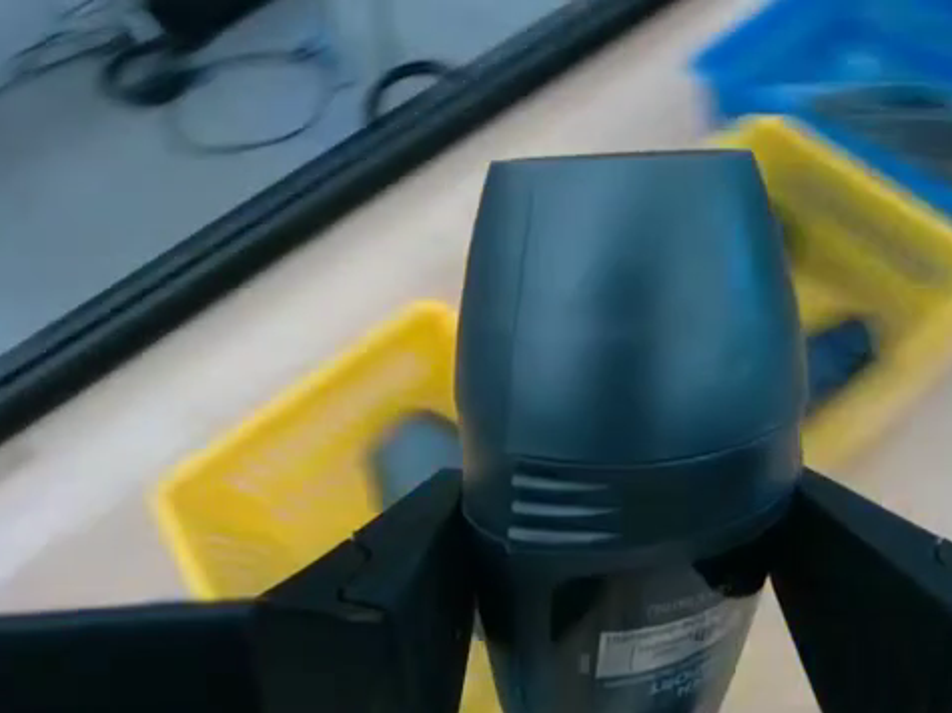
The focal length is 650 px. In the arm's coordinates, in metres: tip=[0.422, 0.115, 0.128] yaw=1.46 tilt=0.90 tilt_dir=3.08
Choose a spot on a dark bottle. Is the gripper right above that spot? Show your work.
Dark bottle: at (632, 381)
Where the gripper would land: (624, 481)
Gap right in the picture ≈ 0.000 m
Gap up in the picture ≈ -0.005 m, ignoring height (the point only appears above the landing spot because of the viewpoint)
Picture right, in the arm's axes = (cos(yaw), sin(yaw)) = (cos(1.46), sin(1.46)) = (0.111, 0.994)
Picture up, in the arm's axes = (-sin(yaw), cos(yaw)) = (-0.994, 0.111)
Move = gap right × picture right + gap up × picture up = 0.000 × (0.111, 0.994) + (-0.005) × (-0.994, 0.111) = (0.005, -0.001) m
Goal = tip + move = (0.422, 0.115) + (0.005, -0.001) = (0.427, 0.114) m
Distance to move = √(0.005² + (-0.001)²) = 0.005 m
Lined up (within 0.02 m)? 0.005 < 0.02, so yes
